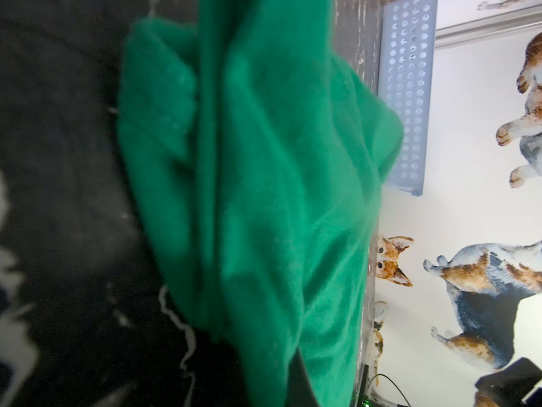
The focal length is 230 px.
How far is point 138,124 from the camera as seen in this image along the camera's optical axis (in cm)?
5.1

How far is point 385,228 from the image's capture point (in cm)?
68.6

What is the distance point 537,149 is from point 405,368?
67.1 centimetres

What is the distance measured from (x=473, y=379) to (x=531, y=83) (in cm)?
71.5

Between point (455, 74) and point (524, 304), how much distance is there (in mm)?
545

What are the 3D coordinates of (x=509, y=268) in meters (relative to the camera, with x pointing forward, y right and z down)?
(0.559, 0.583, 0.147)

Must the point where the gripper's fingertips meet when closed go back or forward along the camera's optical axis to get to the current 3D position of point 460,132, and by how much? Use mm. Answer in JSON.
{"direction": "forward", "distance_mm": 464}

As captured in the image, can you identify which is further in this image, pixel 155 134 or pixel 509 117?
pixel 509 117

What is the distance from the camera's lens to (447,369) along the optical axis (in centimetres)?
67.5

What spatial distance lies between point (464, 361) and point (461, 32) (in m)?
0.794

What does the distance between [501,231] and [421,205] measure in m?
0.174

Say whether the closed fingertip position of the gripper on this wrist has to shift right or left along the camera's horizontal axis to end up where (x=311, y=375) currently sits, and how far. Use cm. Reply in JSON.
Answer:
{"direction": "right", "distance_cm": 2.0}

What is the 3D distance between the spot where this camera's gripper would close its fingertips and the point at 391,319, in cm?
79.6

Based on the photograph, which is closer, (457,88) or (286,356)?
(286,356)

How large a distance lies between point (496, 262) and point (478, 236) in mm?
68

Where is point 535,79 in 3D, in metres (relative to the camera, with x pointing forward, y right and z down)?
(0.482, 0.566, -0.247)

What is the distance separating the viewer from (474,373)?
0.637m

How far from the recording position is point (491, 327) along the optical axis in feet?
1.957

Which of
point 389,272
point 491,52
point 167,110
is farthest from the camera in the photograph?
point 389,272

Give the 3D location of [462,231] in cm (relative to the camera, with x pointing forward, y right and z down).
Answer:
(59.5, 50.0, 6.7)

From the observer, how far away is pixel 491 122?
1.736 feet

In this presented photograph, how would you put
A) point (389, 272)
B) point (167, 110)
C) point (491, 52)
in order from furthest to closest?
point (389, 272) > point (491, 52) > point (167, 110)

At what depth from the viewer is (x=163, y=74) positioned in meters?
0.049

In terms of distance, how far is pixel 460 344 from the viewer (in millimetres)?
643

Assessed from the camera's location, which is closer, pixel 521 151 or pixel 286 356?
pixel 286 356

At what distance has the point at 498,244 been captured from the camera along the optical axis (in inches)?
22.19

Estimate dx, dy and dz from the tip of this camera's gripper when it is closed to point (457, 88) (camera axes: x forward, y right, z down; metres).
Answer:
(0.448, 0.451, -0.308)
